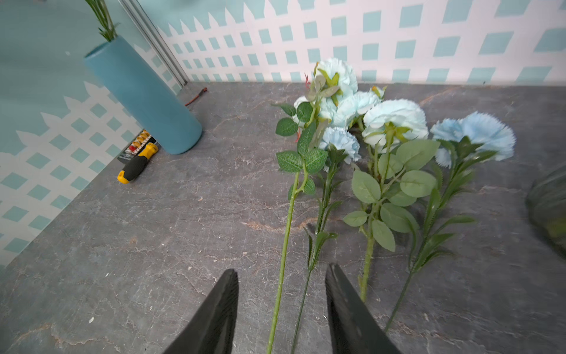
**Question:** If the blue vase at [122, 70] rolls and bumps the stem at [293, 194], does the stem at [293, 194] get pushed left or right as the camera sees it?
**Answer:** right

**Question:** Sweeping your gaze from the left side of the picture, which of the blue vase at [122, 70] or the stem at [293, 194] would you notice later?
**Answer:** the stem

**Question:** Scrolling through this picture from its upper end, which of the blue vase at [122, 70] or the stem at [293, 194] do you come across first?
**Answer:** the blue vase

